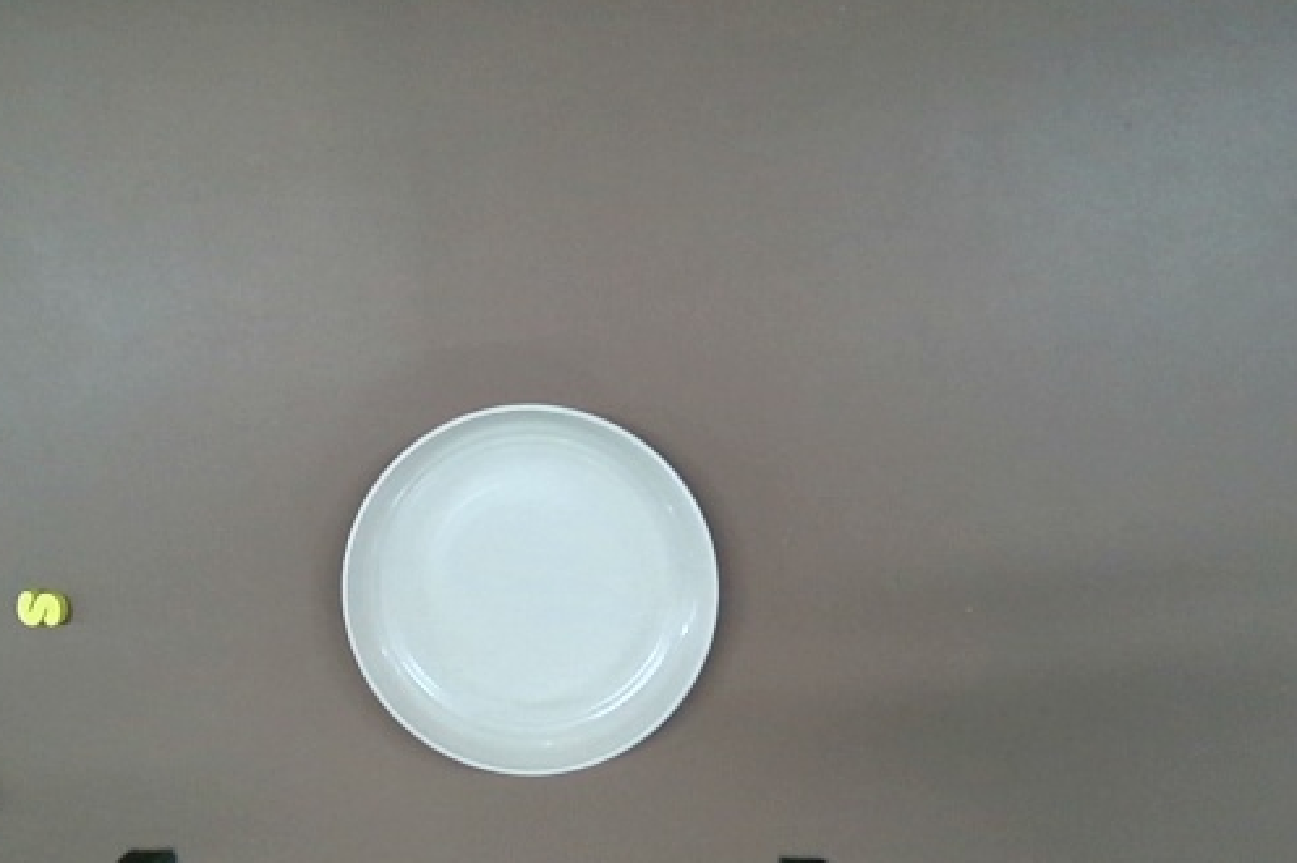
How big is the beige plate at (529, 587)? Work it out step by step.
Physical size: about 20.0 cm
Edges: (341, 589), (720, 589)
Apparent size = 720 - 341 = 379 px
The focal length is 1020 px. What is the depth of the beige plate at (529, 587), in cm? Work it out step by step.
Depth = focal length * physical size / apparent size = 1020 * 20.0 / 379 = 53.8 cm
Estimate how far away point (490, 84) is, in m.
0.526
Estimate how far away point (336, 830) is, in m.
0.577
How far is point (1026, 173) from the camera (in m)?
0.521
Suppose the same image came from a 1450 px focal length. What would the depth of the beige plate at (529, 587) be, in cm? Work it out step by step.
Depth = focal length * physical size / apparent size = 1450 * 20.0 / 379 = 76.5 cm
